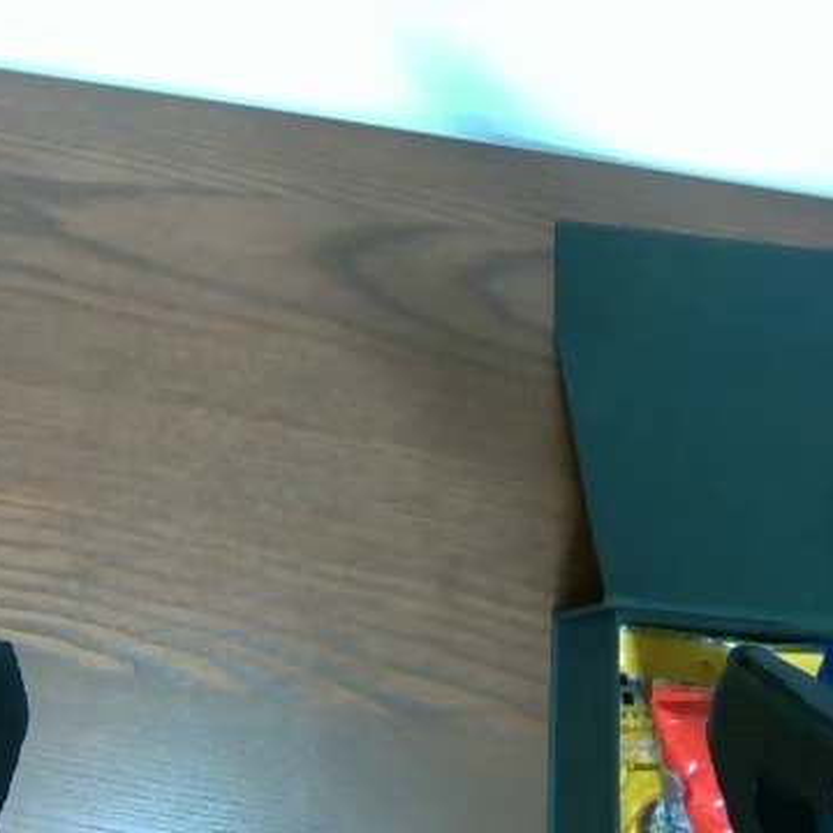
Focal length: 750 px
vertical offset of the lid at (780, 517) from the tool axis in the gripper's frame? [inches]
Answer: down by 5 inches
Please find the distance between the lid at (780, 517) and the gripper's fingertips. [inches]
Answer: about 13 inches
